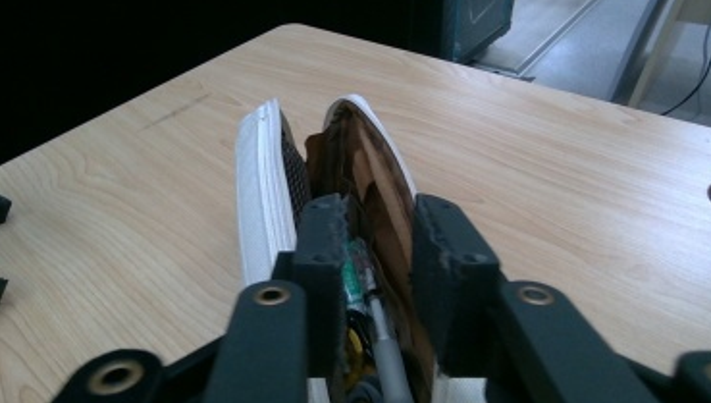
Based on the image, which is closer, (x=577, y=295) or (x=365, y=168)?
(x=365, y=168)

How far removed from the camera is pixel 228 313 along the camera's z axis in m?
0.261

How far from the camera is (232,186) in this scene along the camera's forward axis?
1.150 ft

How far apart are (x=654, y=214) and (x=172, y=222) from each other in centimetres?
35.1

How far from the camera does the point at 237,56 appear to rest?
1.758 ft

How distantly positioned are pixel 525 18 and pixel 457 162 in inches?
81.44

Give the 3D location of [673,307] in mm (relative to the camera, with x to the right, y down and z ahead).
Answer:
(181, 60, 241)

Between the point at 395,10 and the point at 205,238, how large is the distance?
116.4cm

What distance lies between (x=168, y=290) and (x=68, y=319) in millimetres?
65

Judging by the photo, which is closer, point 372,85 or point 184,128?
point 184,128

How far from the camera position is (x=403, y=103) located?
422 millimetres

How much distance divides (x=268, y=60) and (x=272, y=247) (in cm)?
42.9

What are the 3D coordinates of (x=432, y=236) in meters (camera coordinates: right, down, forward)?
(0.016, 0.007, 0.088)

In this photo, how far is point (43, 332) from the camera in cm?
26.1

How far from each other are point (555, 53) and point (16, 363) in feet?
6.614

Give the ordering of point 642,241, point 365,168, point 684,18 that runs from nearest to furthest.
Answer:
point 365,168
point 642,241
point 684,18

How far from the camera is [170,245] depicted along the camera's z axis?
30.6 centimetres

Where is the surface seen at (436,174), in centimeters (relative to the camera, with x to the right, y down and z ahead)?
(6.5, -2.2, 34.1)

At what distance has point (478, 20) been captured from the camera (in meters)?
1.620

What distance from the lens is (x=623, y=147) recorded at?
0.346m

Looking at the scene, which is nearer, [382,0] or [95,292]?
[95,292]

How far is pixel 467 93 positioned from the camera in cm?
42.6

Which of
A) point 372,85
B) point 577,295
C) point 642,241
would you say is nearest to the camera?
point 577,295
